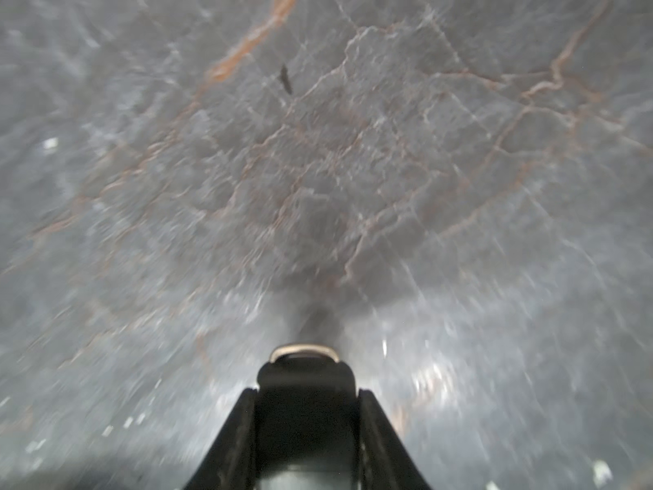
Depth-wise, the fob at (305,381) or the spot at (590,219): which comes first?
the fob at (305,381)
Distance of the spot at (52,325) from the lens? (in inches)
Close to 4.9 in.
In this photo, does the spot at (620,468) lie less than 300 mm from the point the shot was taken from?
Yes
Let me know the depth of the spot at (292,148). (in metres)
Roughly 0.112 m from the viewpoint.
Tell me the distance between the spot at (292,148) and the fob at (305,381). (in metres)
~0.081 m
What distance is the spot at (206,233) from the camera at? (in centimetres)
Roughly 11.7 cm from the viewpoint.
